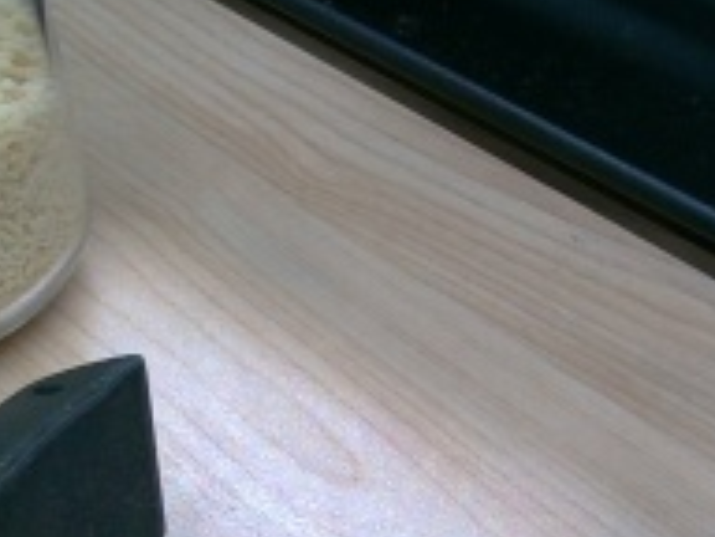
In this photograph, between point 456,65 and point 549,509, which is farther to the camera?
point 456,65

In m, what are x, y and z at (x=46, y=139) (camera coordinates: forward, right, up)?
(0.182, -0.064, 0.026)

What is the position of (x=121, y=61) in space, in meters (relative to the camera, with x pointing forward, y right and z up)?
(0.274, -0.073, 0.065)

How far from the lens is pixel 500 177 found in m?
0.254

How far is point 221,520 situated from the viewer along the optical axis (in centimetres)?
16.4

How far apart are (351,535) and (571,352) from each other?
78 millimetres

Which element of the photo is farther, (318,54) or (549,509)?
(318,54)

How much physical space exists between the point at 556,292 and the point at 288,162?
0.289 ft

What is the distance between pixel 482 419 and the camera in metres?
0.187

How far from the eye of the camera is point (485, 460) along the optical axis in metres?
0.180

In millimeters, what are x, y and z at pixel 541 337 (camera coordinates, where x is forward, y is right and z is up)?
(208, 49, -18)

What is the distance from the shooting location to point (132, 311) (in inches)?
7.93

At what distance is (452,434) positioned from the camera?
0.603 feet

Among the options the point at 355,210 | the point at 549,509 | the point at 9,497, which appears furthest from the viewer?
the point at 355,210

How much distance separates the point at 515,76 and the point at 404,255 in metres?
0.084

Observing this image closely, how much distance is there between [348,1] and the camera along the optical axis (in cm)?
28.8

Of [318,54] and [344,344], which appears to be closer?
[344,344]

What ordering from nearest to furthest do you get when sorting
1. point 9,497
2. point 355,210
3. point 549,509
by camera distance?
point 9,497
point 549,509
point 355,210

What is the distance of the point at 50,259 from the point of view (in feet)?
0.620

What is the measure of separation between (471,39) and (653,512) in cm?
17.4

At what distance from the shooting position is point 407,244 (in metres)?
0.228

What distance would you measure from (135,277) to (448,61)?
0.409 ft
